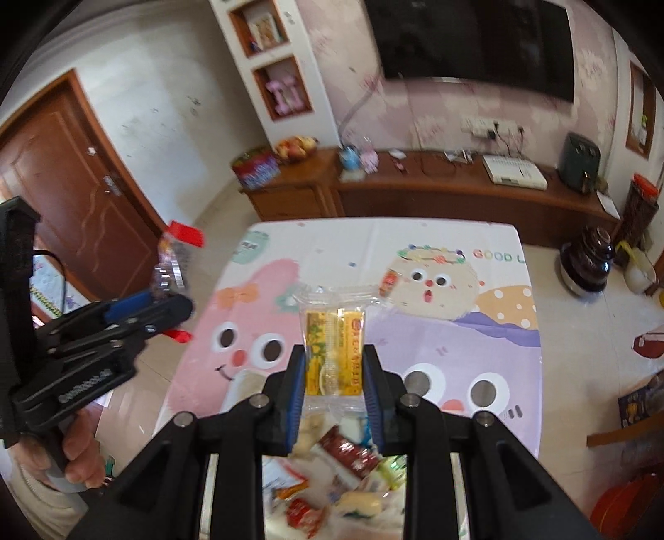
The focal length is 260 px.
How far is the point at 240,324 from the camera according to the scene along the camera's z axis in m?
0.47

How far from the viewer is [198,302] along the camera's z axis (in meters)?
1.53

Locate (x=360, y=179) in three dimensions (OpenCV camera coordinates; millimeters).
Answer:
(141, -552, 1240)

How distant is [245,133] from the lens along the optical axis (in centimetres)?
243.0

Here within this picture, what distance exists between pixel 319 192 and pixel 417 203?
500 millimetres

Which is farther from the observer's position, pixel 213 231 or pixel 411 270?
pixel 213 231

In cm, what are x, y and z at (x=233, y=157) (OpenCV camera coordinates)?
(-110.1, -141.0, 237.8)

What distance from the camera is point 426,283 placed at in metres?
0.42

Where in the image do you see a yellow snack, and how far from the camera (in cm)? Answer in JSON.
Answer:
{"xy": [334, 353], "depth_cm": 11.2}

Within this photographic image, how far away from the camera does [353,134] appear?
1369 mm

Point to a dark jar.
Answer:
[585,260]

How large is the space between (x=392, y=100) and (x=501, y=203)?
80.5 cm

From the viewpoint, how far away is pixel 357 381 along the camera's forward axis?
0.11 metres

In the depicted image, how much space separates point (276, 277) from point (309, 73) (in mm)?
1213

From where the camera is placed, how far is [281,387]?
0.280 feet

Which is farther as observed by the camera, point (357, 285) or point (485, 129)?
point (485, 129)

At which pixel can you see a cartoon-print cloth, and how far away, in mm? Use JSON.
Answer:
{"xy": [457, 332], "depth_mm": 353}

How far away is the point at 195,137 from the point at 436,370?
2.60 metres

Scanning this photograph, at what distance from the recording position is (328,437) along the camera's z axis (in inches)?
11.12

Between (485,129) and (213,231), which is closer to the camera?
(485,129)
